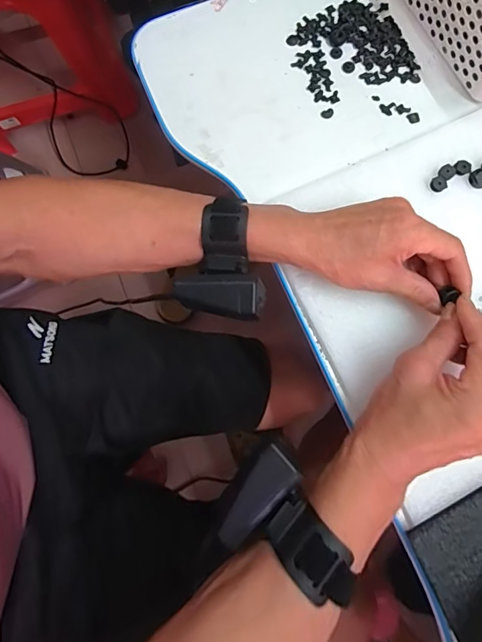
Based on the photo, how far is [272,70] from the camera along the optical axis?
1.303 ft

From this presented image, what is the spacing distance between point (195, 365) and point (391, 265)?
11.12 inches

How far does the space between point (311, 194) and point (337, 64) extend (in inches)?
5.87

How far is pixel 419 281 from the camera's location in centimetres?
35.3

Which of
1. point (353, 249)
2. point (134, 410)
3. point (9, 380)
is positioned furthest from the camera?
point (134, 410)

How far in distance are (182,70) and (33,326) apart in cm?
31.2

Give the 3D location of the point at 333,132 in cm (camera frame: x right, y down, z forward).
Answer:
(9.2, -18.9, 39.8)

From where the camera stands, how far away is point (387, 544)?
3.432ft

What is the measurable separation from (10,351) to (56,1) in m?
0.659

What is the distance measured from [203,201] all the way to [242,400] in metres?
0.278

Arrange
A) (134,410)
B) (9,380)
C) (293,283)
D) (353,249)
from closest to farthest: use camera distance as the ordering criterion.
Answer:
(353,249), (293,283), (9,380), (134,410)

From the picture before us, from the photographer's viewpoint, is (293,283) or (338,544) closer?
(338,544)

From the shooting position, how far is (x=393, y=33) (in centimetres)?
39.7

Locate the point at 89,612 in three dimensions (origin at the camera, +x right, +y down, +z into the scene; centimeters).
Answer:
(-13.9, 24.6, 53.1)

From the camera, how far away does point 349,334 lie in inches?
15.25

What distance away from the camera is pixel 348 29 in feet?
1.300

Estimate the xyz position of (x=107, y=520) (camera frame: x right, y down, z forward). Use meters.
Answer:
(-0.133, 0.179, 0.548)

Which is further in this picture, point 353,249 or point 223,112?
point 223,112

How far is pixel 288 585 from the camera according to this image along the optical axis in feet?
1.130

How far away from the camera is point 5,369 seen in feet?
1.553

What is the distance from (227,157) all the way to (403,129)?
0.176 m

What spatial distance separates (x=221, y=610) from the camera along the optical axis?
348mm
